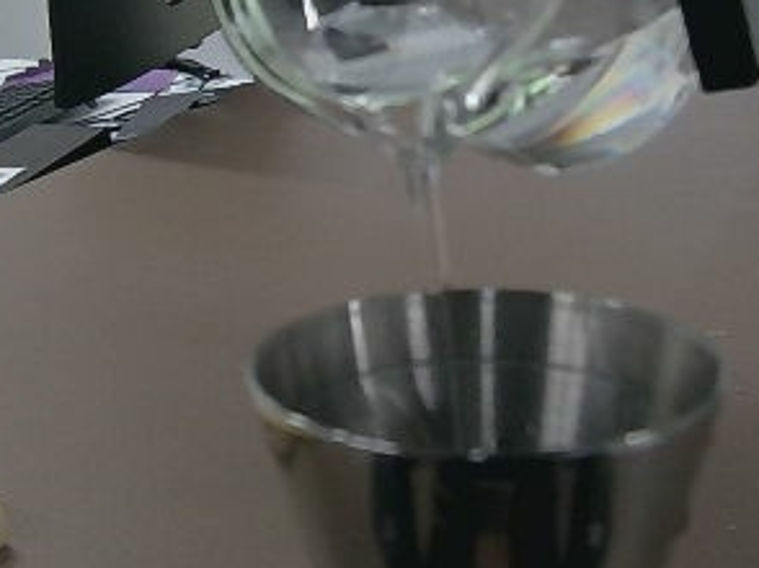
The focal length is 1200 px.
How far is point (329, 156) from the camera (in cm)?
90.8
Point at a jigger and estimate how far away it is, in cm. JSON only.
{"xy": [530, 486], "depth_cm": 10.0}
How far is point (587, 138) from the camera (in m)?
0.162
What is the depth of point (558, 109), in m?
0.153
